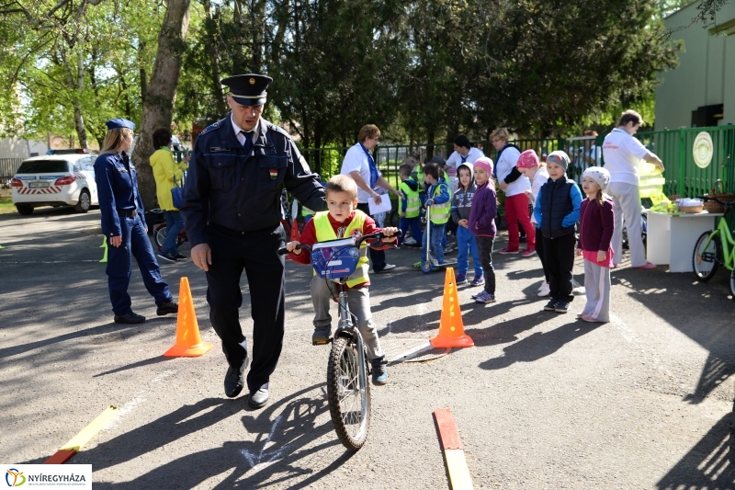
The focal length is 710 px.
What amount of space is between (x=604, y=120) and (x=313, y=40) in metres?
20.9

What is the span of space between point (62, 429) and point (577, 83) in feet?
51.1

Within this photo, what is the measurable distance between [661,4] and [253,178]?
1682cm

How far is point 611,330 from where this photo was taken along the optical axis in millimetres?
7070

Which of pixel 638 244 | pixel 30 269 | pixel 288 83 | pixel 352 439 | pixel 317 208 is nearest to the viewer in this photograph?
pixel 352 439

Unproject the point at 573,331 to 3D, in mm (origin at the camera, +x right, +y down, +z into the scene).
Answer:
(2053, 860, 7074)

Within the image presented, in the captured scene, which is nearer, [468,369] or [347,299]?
[347,299]

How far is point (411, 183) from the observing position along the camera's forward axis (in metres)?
11.8

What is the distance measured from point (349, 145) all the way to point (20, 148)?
132 feet

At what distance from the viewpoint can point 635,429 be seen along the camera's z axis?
15.3 feet

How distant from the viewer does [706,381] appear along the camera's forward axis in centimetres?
555

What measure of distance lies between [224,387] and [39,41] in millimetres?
15551

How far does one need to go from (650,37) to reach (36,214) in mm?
19014

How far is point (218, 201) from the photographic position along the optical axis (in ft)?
16.4

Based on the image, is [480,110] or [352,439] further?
[480,110]

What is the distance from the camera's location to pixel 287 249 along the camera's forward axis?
468 cm

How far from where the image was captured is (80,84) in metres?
33.4

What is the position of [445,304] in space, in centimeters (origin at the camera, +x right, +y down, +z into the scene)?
(72, 56, 661)

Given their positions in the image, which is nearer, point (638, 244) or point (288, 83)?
point (638, 244)

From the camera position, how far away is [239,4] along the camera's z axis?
629 inches

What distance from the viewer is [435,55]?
15.8 metres

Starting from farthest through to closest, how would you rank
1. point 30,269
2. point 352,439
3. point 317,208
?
point 30,269 → point 317,208 → point 352,439

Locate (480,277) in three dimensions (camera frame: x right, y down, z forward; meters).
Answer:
(1.47, 0.42, 9.26)
